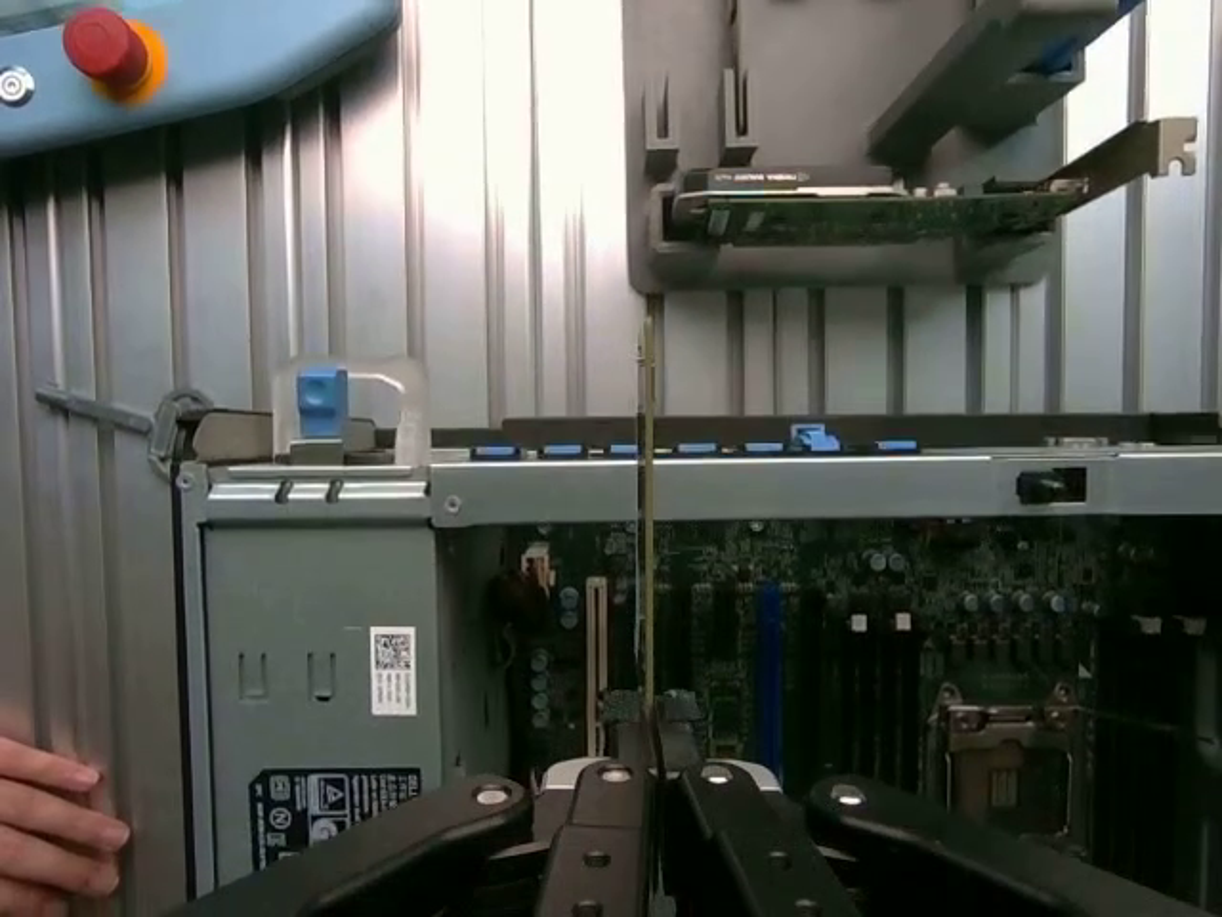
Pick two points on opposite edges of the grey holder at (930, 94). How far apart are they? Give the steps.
True size ≈ 21.3 cm
Opposite edges: (627, 147), (1060, 147)
Apparent size = 1060 − 627 = 433 px
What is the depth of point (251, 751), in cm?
21.5
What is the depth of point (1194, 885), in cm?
36.0
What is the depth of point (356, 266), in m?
0.37
